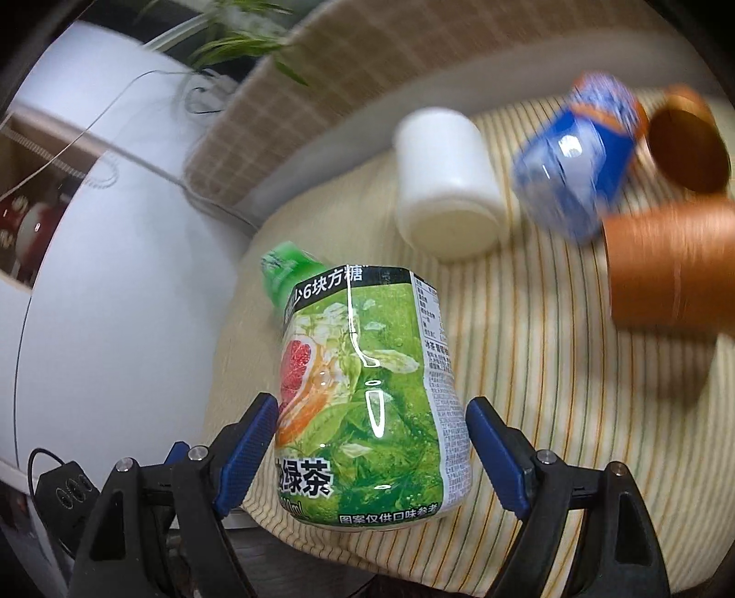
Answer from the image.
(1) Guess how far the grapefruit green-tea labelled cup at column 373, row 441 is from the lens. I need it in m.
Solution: 0.08 meters
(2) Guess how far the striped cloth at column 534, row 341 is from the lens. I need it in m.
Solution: 0.15 meters
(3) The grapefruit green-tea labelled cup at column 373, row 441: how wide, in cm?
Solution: 7 centimeters
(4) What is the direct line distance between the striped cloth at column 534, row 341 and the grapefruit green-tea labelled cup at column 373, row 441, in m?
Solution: 0.12 meters
